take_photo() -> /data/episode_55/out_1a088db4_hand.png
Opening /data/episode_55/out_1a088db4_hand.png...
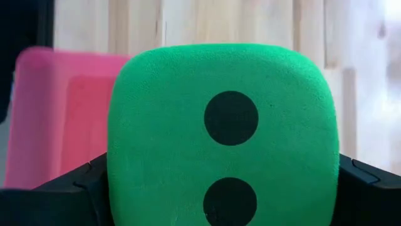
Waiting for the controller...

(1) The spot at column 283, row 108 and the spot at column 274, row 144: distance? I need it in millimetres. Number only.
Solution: 11
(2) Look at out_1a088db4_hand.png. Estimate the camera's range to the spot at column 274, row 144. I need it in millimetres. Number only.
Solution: 62
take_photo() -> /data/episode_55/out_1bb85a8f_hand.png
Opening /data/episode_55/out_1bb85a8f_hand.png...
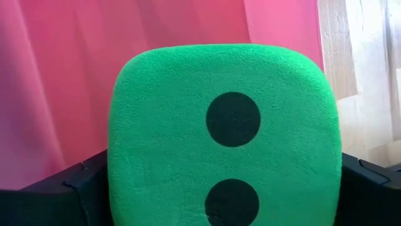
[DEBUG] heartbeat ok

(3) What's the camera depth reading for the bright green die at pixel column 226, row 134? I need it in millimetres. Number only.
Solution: 62
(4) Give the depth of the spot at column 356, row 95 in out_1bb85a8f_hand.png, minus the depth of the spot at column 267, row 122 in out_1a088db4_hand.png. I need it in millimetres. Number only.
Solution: 130
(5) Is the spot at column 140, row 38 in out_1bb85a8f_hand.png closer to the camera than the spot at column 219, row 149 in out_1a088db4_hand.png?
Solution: no
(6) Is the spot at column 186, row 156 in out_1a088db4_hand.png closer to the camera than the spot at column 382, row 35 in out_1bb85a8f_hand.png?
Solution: yes
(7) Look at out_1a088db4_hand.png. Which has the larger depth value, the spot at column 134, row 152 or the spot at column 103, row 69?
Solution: spot at column 103, row 69
